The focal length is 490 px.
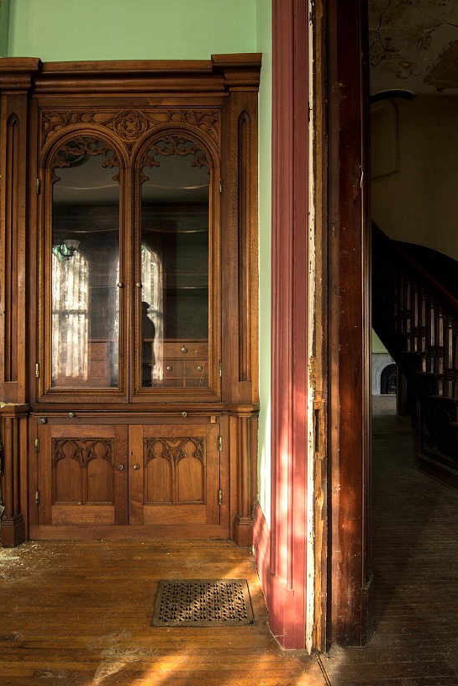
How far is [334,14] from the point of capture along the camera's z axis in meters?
1.74

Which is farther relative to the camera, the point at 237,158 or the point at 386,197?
the point at 386,197

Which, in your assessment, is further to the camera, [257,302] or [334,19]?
[257,302]

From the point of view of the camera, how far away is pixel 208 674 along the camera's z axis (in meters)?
1.60

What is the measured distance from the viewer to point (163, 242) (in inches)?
108

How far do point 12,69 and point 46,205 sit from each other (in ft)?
2.36

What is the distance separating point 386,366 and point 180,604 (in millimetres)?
8301

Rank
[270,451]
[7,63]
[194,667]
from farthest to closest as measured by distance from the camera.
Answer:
[7,63]
[270,451]
[194,667]

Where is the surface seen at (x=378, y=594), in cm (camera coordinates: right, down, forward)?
(65, 109, 211)

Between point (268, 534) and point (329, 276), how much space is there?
1.15 m

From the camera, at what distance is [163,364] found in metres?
2.73

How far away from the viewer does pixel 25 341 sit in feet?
8.80

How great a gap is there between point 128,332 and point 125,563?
1182 mm

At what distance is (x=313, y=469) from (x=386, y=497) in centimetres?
208

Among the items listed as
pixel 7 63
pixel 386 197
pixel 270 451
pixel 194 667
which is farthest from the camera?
pixel 386 197

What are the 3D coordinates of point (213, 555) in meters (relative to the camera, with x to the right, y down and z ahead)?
(-0.08, 1.09, 2.50)

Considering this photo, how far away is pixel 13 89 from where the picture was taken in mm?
2666

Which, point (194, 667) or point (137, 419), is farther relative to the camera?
point (137, 419)

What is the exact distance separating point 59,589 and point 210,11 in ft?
10.0

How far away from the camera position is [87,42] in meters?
2.72

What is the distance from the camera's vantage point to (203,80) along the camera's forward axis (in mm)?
2677

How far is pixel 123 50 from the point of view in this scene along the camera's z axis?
2712mm

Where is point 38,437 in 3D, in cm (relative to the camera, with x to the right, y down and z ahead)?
(-106, 52, 273)
